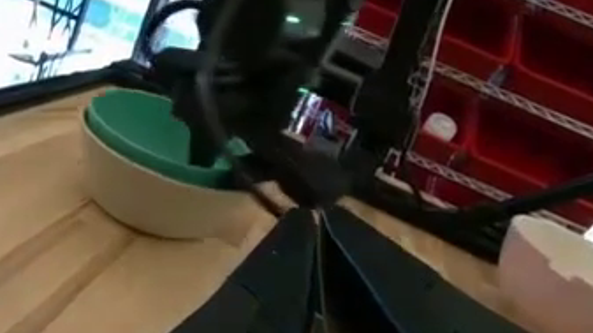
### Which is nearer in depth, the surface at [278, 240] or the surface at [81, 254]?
the surface at [278, 240]

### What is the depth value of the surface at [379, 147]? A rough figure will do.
29 inches

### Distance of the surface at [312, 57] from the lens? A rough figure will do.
16 inches

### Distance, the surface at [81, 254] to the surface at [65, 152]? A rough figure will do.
7 inches

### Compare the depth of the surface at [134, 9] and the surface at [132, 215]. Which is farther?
the surface at [134, 9]

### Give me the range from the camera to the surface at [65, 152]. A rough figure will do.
21 inches

